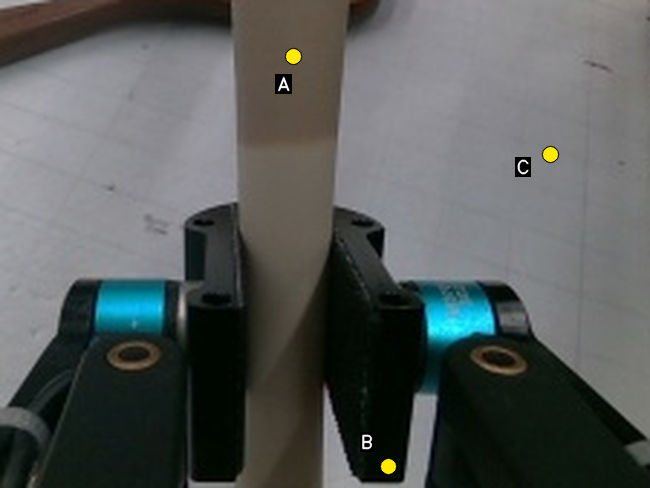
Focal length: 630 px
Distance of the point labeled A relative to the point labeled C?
193 mm
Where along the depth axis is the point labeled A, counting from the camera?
78 mm
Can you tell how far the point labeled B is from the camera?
84 mm
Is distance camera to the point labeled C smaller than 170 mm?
No
